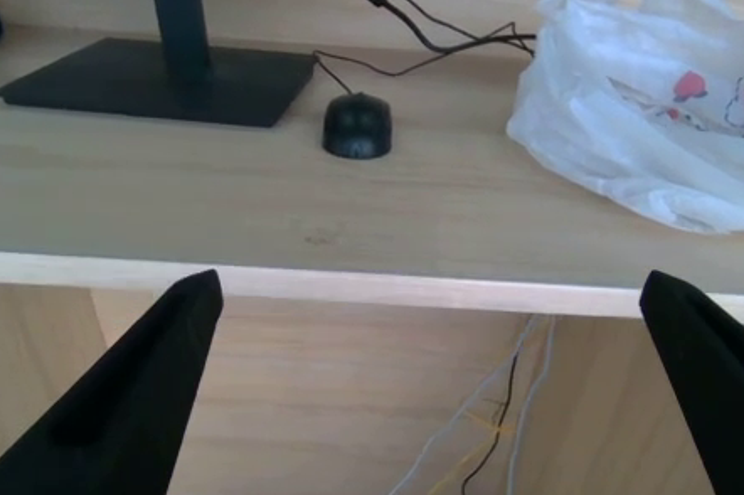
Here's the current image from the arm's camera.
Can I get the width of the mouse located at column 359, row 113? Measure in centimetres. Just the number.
4.6
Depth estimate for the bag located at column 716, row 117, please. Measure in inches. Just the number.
18.3
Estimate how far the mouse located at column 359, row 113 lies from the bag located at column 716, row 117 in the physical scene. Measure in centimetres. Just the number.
31.3
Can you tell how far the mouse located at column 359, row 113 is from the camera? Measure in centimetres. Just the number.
37.5
